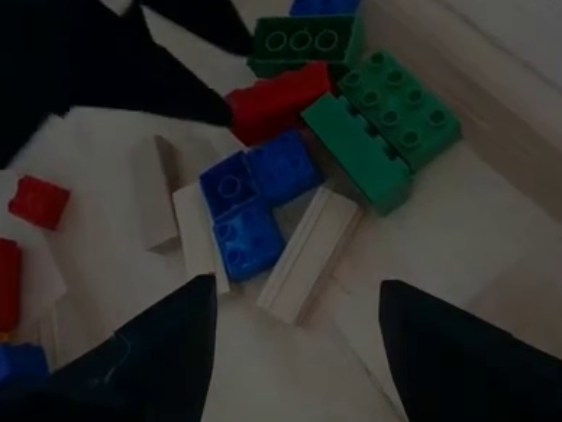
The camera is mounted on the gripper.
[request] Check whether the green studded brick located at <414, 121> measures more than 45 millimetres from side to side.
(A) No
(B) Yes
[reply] A
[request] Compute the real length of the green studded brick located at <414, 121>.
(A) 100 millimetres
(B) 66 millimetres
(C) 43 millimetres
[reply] B
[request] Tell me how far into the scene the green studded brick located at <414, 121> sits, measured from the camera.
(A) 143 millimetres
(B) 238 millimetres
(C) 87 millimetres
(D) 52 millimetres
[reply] B
